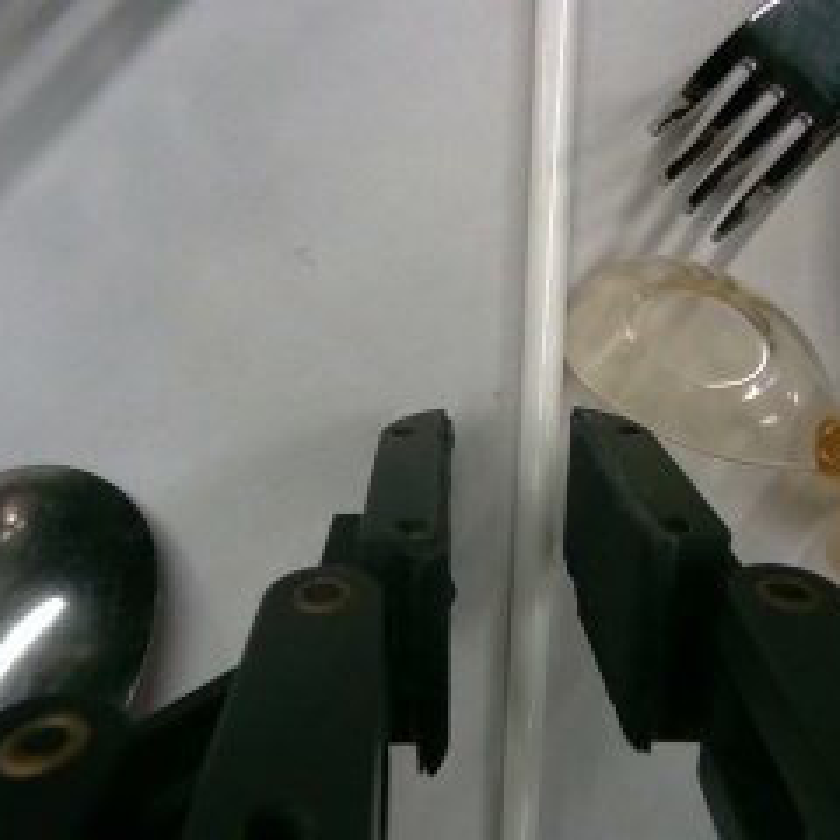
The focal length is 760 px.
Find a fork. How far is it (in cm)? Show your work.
Pixel: (789, 75)
Opposite edges: (726, 40), (827, 141)
Size in pixels = sqrt((827 - 726)**2 + (141 - 40)**2) = 143 px
True size ~ 2.4 cm
Depth = focal length * true size / size in pixels = 760 * 2.4 / 143 = 12.8 cm
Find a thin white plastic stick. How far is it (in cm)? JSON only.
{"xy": [544, 369], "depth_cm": 11.7}
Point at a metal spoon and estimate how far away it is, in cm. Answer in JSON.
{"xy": [8, 614], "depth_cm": 10.0}
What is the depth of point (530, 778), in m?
0.11
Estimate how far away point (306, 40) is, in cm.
12.1
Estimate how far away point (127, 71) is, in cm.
11.8
